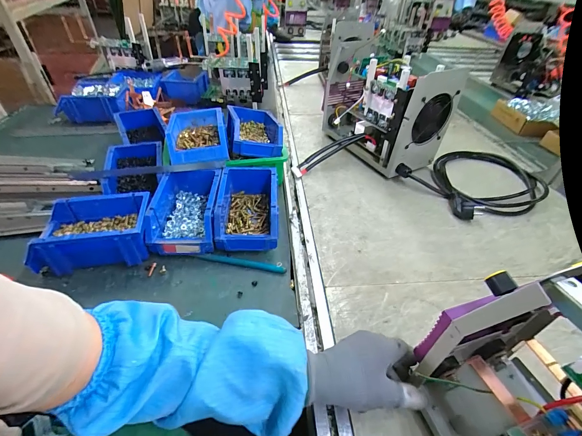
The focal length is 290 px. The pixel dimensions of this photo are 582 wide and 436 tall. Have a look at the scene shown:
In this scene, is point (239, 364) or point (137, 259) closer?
point (239, 364)

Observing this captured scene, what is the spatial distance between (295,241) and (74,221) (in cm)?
36.6

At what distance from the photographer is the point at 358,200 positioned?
24.64 inches

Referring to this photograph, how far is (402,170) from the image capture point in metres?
0.664

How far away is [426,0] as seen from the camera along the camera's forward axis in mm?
2100

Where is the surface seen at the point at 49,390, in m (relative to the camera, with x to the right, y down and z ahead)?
(-0.169, 0.121, 0.201)

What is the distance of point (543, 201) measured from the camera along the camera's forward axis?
25.29 inches

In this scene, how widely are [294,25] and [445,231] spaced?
81.10 inches

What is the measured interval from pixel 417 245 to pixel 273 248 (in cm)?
26.7

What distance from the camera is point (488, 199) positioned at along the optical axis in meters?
0.629

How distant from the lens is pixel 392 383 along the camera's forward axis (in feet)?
0.972

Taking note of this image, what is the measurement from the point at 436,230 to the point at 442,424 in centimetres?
34.3

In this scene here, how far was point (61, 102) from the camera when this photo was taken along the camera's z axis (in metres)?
0.802

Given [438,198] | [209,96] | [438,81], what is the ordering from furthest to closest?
[209,96]
[438,198]
[438,81]

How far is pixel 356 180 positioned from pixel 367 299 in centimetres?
33.0

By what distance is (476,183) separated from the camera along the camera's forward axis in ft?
2.289

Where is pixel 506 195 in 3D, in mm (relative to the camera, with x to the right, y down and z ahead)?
(496, -53, 661)

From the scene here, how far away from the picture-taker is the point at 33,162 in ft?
2.014

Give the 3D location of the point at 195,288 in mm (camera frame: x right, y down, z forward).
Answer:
(-139, 104, 420)

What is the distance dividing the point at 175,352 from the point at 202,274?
0.186 metres

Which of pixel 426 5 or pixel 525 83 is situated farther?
pixel 426 5

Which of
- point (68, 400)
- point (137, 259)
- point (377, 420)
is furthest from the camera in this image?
point (137, 259)

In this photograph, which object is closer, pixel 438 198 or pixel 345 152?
pixel 438 198
